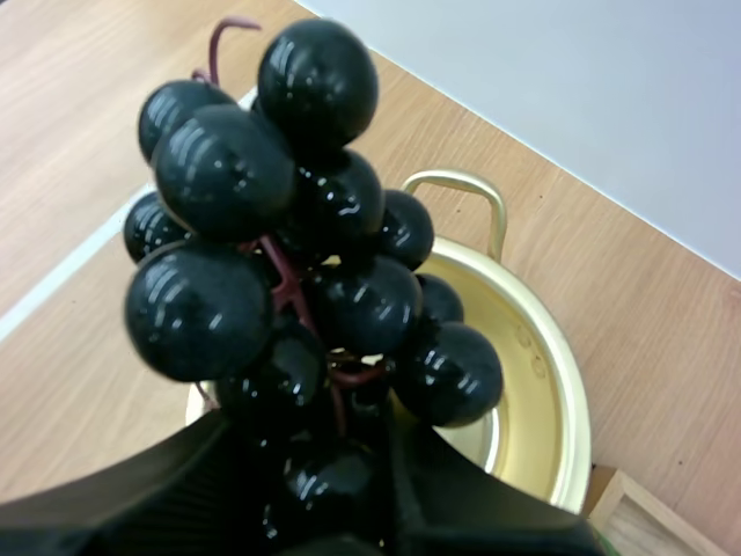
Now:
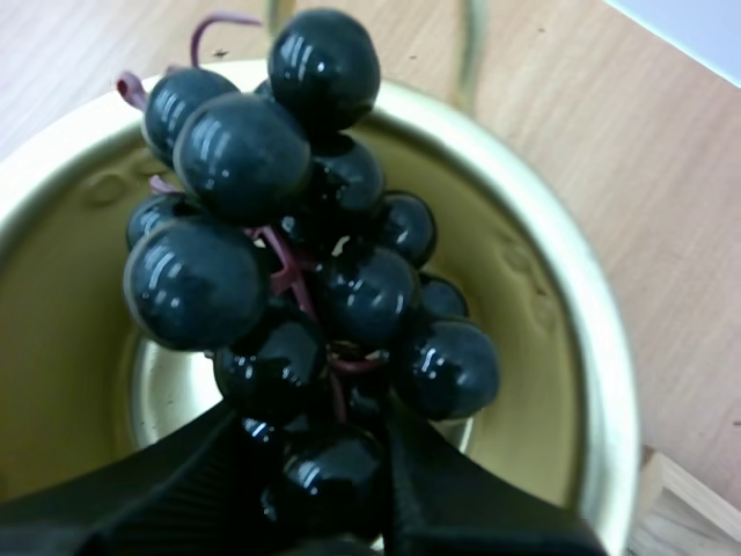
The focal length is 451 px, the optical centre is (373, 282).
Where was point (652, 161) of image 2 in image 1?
[615, 282]
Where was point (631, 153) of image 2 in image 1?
[601, 276]
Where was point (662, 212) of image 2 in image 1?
[624, 315]
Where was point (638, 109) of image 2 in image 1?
[605, 248]
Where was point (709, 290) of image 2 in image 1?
[657, 368]
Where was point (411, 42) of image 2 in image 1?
[458, 201]
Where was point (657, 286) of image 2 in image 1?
[621, 364]
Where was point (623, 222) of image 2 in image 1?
[597, 321]
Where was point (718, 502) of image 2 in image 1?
[661, 505]
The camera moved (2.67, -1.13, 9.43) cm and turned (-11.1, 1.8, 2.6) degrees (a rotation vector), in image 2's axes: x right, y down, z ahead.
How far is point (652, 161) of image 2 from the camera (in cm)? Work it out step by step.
Same point in image 1: (615, 282)
Lens distortion: small
Without the rotation = (615, 282) rotated by (11.1, -1.8, -2.6) degrees = (600, 183)
Disparity in x = 600 − 652 = -52 px
Pixels from centre = 600 − 373 = 227 px
Depth = (focal length × move right − pixels from centre × move ahead) ÷ disparity = (451 × 2.67 − 227 × 9.43) ÷ (-52) = (1204.17 − 2140.61) ÷ (-52) = -936.44 ÷ (-52) = 18.0 cm
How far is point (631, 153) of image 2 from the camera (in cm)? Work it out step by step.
Same point in image 1: (601, 276)
Lens distortion: small
Without the rotation = (601, 276) rotated by (11.1, -1.8, -2.6) degrees = (586, 178)
Disparity in x = 586 − 631 = -45 px
Pixels from centre = 586 − 373 = 213 px
Depth = (focal length × move right − pixels from centre × move ahead) ÷ disparity = (451 × 2.67 − 213 × 9.43) ÷ (-45) = (1204.17 − 2008.59) ÷ (-45) = -804.42 ÷ (-45) = 17.9 cm
